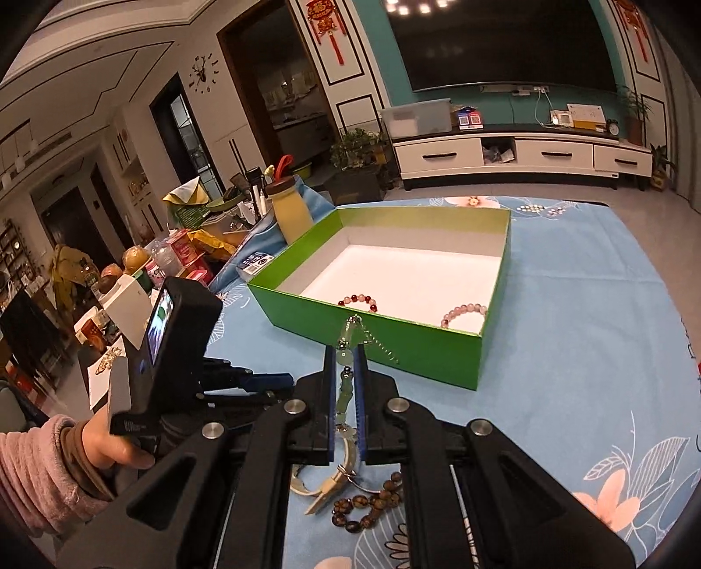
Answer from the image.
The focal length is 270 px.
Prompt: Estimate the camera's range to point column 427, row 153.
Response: 5.2 ft

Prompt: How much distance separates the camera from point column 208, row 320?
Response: 0.5 ft

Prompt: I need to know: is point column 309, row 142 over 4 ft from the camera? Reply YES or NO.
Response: YES

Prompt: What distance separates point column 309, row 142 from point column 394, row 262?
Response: 11.6 ft

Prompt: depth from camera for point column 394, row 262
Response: 1.3 ft

